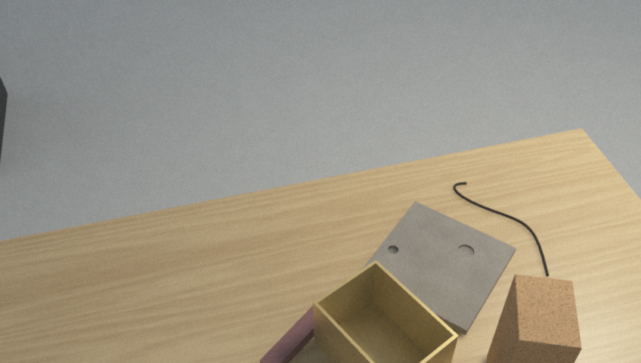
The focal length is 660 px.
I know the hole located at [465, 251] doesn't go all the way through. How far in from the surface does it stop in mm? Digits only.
4
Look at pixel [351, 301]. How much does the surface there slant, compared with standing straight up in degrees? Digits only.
0
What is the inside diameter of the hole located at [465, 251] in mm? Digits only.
25
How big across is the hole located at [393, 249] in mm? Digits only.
16
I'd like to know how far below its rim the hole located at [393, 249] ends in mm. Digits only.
7
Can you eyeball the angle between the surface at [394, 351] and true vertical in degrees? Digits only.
90
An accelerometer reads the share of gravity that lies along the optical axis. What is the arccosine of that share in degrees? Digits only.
44
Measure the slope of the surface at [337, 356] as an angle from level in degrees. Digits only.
90
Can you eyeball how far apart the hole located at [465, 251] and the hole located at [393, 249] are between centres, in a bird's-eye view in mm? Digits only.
108
